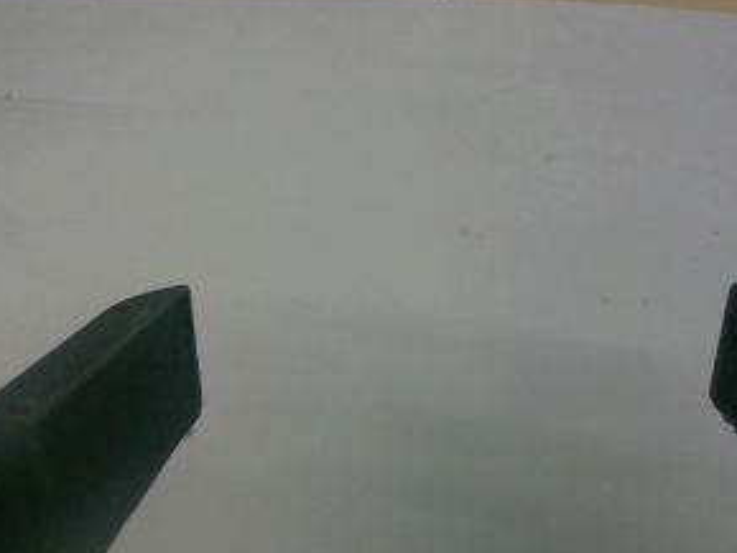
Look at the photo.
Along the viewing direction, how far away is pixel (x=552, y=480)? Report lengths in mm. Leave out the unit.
142
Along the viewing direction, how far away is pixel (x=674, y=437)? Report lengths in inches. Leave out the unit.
5.7
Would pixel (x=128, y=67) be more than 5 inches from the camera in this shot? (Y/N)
Y
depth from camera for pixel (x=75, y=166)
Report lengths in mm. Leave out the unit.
241
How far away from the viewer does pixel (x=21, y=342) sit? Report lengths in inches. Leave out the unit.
7.4
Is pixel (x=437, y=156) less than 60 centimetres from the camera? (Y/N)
Y
